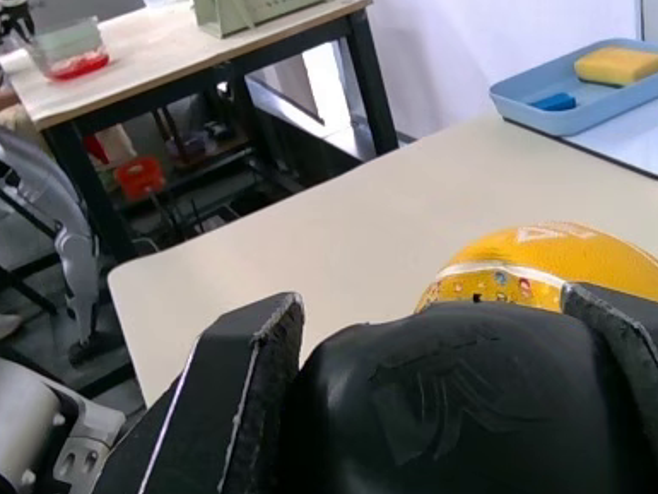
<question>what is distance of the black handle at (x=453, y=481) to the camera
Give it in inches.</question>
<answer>roughly 2.5 inches</answer>
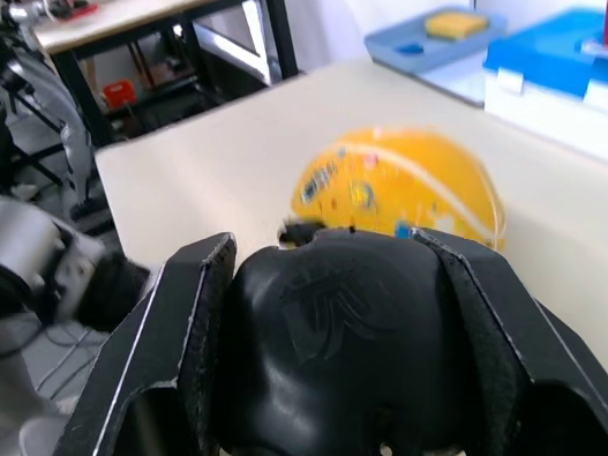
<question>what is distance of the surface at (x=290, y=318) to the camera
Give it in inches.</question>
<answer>roughly 2.8 inches</answer>
